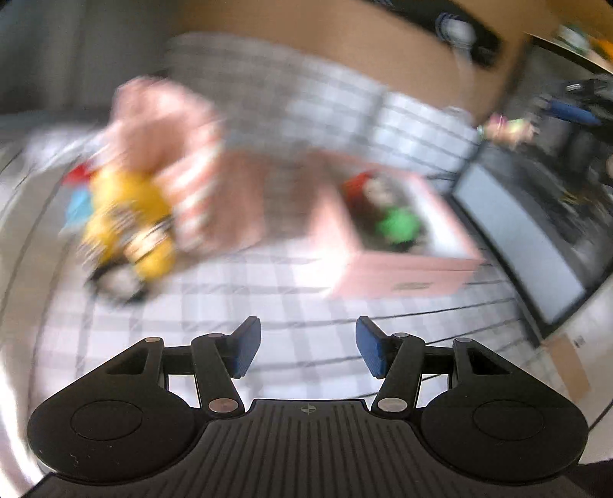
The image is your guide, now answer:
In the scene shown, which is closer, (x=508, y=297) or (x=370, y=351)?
(x=370, y=351)

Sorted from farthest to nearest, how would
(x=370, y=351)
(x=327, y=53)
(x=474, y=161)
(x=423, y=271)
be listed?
(x=474, y=161) → (x=327, y=53) → (x=423, y=271) → (x=370, y=351)

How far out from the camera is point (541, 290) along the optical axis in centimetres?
32.2

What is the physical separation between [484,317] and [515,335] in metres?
0.078

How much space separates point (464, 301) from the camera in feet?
1.258

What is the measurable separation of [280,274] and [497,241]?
1.183 feet

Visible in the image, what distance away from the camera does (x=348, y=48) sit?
1.199 ft

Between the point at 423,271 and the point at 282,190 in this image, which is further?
the point at 282,190

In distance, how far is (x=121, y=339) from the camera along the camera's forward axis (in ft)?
0.670

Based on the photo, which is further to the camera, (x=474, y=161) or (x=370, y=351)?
(x=474, y=161)

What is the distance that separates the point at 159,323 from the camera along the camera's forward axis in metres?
0.229

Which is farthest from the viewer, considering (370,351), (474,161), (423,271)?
(474,161)

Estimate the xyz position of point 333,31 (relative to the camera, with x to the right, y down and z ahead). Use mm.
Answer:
(39, -346, 341)

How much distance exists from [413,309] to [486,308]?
0.161m

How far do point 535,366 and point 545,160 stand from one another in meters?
0.323

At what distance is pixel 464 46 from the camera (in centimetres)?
36.3

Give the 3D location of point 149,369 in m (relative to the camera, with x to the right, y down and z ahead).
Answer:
(-0.046, 0.033, 0.070)

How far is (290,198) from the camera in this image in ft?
1.384

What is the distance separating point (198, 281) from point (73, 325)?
13.9 centimetres

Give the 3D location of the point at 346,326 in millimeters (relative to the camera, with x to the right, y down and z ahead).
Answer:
(40, 73, 292)

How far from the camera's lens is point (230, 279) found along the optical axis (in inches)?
11.40

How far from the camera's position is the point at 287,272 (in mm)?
320

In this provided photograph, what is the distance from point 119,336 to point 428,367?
241 mm
